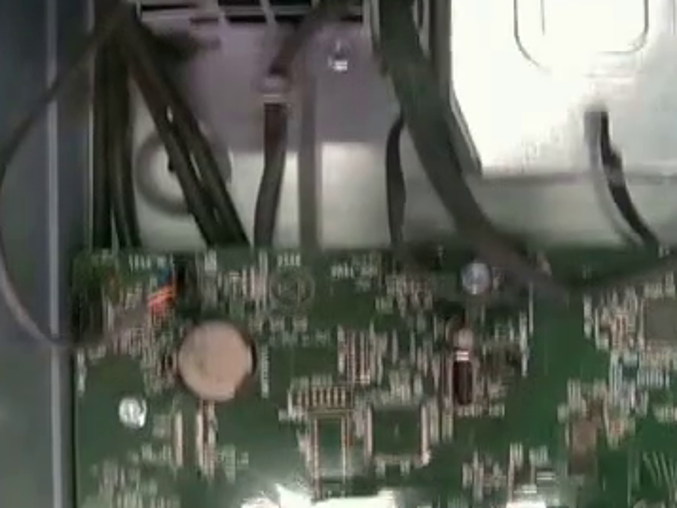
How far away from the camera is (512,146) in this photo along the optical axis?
0.125 metres

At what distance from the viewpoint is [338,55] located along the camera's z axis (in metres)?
0.221

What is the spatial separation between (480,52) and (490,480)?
0.127 m

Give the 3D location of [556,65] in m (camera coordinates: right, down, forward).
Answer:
(0.037, -0.032, 0.125)

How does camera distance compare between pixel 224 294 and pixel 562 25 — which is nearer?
pixel 562 25

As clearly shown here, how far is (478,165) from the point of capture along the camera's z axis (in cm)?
12.6

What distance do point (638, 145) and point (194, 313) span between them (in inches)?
5.06

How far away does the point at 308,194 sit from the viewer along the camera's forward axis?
0.736 ft

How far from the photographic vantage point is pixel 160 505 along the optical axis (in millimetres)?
209

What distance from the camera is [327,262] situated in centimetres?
20.9

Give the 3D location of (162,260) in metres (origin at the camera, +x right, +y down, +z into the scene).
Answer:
(-0.049, 0.002, 0.209)

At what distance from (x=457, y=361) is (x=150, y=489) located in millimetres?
93

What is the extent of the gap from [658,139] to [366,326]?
0.340ft

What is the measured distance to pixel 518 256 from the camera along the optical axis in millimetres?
162

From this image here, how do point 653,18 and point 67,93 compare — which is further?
point 67,93

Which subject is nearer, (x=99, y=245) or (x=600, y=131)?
(x=600, y=131)

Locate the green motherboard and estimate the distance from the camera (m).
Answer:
(389,380), 0.208 m

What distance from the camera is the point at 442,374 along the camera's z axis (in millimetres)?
207
